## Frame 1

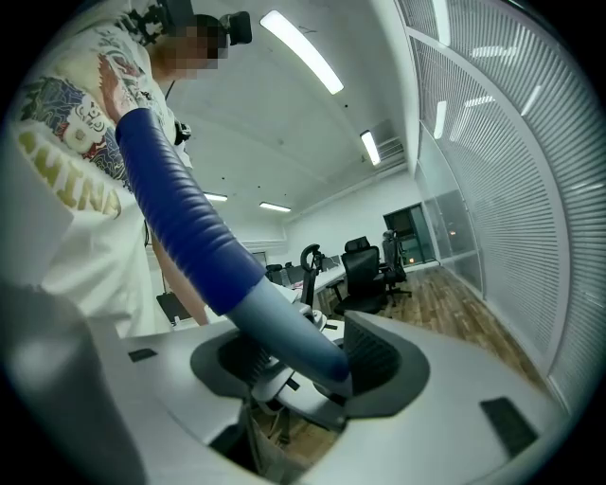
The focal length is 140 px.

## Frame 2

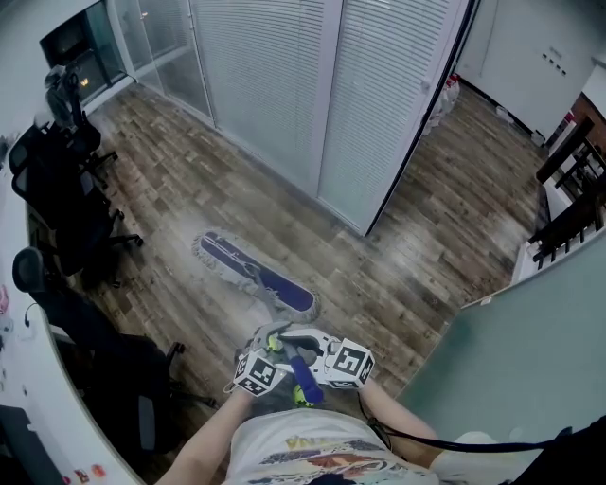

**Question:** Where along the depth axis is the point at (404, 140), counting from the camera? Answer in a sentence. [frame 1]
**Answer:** The camera sees the point at (404, 140) at a depth of 2.37m.

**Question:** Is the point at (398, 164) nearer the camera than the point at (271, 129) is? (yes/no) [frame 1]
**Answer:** no

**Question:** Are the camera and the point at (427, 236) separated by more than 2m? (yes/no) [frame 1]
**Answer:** yes

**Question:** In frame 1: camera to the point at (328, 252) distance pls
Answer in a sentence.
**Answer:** The point at (328, 252) has a depth from the camera of 4.93m.

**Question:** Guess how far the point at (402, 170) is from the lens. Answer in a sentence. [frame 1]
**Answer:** In camera coordinates, the point at (402, 170) has a depth of 3.51m.

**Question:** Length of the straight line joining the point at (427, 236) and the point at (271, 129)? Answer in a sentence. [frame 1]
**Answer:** The segment joining the point at (427, 236) and the point at (271, 129) has a length of 4.84m.

